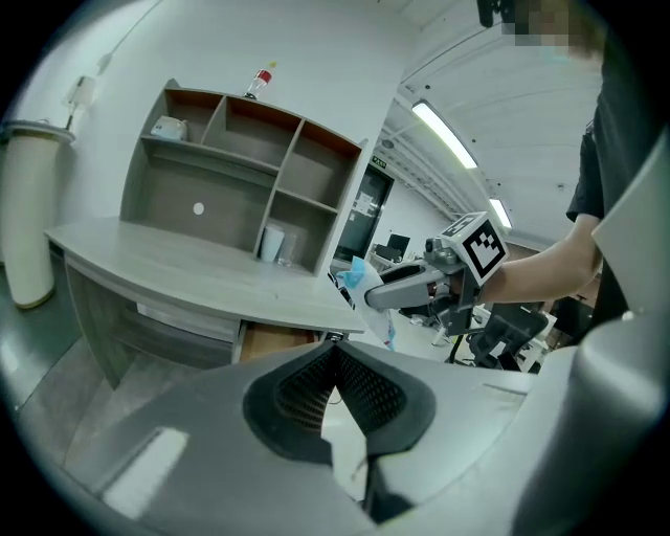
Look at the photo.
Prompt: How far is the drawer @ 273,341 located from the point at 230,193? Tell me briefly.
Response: 1.9 ft

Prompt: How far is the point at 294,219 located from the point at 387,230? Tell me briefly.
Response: 12.2 ft

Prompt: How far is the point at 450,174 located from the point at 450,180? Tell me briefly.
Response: 0.7 ft

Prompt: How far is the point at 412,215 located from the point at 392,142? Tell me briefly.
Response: 7.9 ft

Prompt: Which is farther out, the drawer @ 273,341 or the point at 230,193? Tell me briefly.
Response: That's the point at 230,193.

